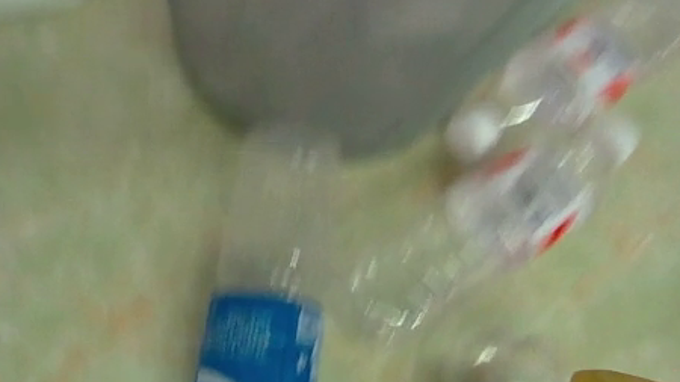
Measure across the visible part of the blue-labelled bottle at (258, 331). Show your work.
True size ≈ 6.0 cm
Edge pixels: (205, 324), (319, 340)
Size in the image = √((319 - 205)² + (340 - 324)²) = 115 px
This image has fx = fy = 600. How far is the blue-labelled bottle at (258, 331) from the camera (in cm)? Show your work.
Depth = focal length × true size / size in the image = 600 × 6.0 / 115 = 31.3 cm
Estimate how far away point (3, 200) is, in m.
0.362
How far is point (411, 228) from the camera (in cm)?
39.0
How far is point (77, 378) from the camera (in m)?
0.332
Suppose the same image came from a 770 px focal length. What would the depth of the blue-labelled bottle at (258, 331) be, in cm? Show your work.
Depth = focal length × true size / size in the image = 770 × 6.0 / 115 = 40.2 cm
